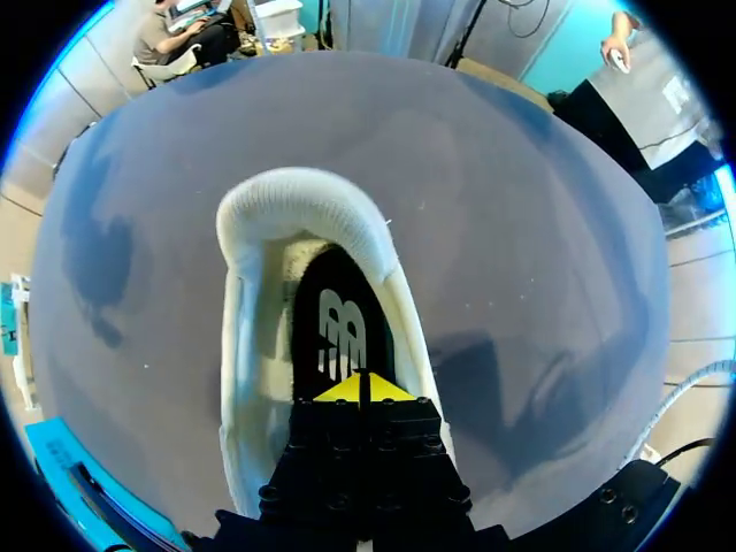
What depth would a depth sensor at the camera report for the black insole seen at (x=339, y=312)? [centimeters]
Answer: 11.3 cm.
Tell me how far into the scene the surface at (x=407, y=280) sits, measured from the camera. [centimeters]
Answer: 17.0 cm.
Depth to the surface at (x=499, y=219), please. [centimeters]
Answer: 18.4 cm.
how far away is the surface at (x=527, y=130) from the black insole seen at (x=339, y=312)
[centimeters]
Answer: 30.7 cm.
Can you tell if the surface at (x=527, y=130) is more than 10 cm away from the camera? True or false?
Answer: True.
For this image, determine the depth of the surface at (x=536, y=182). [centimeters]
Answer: 19.5 cm.
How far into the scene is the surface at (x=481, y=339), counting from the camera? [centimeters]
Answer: 16.8 cm.
